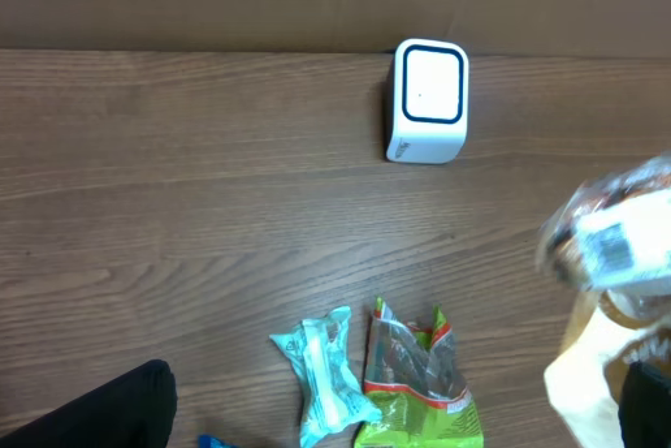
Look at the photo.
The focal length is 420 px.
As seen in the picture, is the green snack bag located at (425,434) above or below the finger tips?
below
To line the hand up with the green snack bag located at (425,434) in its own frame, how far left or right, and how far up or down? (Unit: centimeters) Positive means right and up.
3.4, -29.7
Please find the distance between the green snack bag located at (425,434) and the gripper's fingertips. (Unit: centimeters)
37.4
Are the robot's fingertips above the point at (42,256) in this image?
no
